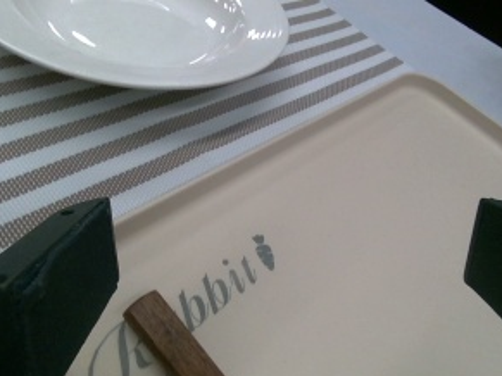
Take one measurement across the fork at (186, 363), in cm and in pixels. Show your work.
Real size ≈ 1.3 cm
Endpoints: (174, 374), (203, 350)
Size in pixels = sqrt((203 - 174)^2 + (374 - 350)^2) = 38 px
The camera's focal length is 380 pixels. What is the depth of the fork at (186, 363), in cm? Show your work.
Depth = focal length * real size / size in pixels = 380 * 1.3 / 38 = 13.0 cm
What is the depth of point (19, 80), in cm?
21.8
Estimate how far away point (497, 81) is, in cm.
40.4
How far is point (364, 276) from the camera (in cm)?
19.8
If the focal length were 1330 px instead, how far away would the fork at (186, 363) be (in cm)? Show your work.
Depth = focal length * real size / size in pixels = 1330 * 1.3 / 38 = 45.5 cm
